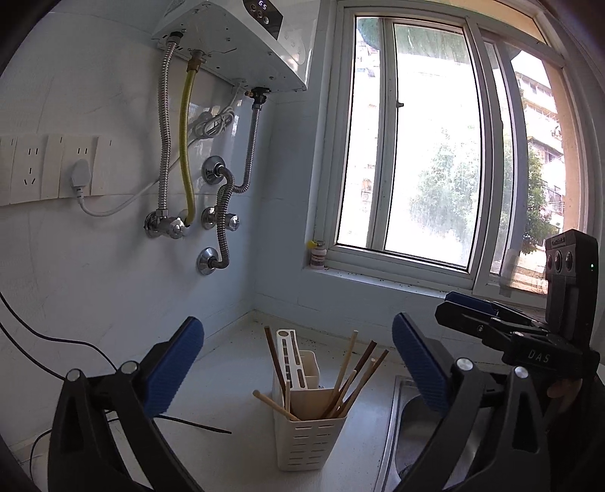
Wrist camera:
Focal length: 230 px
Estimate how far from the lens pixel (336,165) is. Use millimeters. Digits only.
643

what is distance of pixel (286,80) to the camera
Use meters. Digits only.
0.392

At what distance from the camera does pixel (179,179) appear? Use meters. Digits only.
0.381

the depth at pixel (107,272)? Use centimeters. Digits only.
27.8

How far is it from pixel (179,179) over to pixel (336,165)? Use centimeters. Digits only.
44.3

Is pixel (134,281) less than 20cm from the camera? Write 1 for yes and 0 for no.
0

